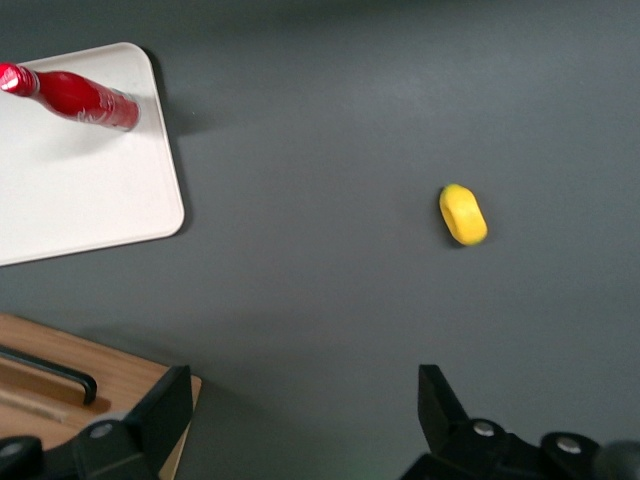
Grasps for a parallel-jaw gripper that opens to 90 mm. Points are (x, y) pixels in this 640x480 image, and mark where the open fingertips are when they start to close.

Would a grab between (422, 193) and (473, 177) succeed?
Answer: No

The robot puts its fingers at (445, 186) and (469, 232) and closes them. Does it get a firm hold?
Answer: No

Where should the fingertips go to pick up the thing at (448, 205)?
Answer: [[438, 224], [480, 205]]

